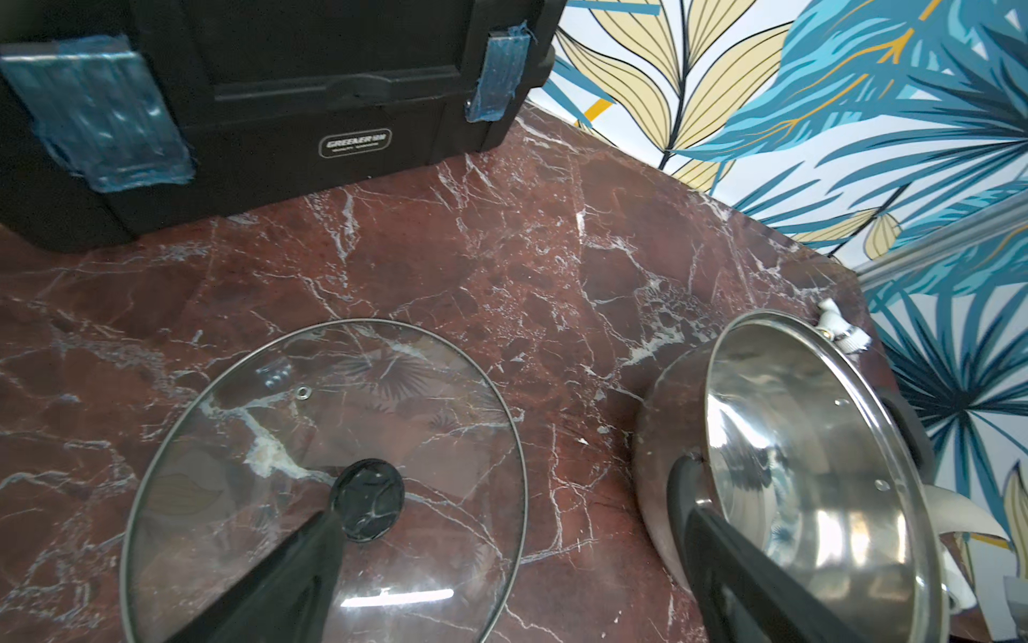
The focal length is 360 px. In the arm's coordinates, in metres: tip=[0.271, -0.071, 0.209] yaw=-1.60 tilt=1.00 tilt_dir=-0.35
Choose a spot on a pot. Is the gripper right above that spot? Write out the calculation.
Pot: at (762, 407)
Where the gripper would land: (405, 516)
Gap right in the image: about 0.372 m
Gap up in the image: about 0.095 m
Image right, in the arm's axes = (cos(yaw), sin(yaw)) = (cos(-1.60), sin(-1.60)) = (-0.029, -1.000)
Image up, in the arm's axes = (-sin(yaw), cos(yaw)) = (1.000, -0.029)
Move = gap right * image right + gap up * image up = 0.372 * (-0.029, -1.000) + 0.095 * (1.000, -0.029) = (0.084, -0.375) m
New position = tip + move = (0.271, -0.071) + (0.084, -0.375) = (0.355, -0.446) m
Distance to move = sqrt(0.084^2 + (-0.375)^2) = 0.384 m
Lined up (within 0.02 m)? 0.384 >= 0.02, so no
